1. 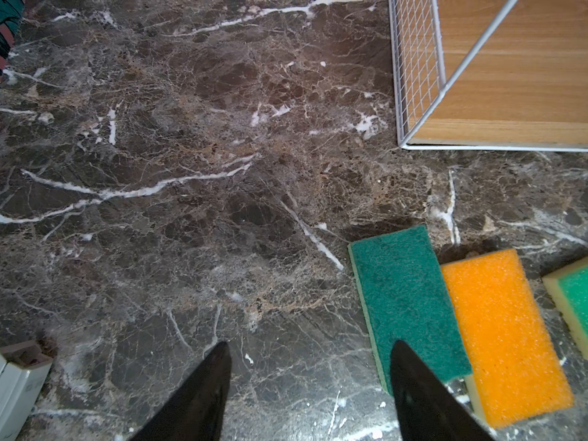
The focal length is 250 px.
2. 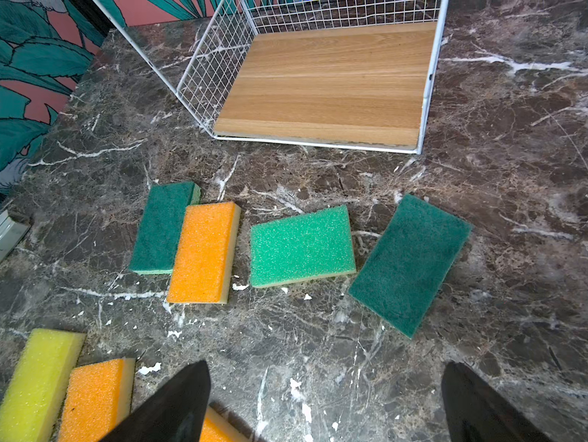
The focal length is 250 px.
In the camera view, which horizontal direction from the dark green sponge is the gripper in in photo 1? left
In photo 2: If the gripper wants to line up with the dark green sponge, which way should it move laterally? right
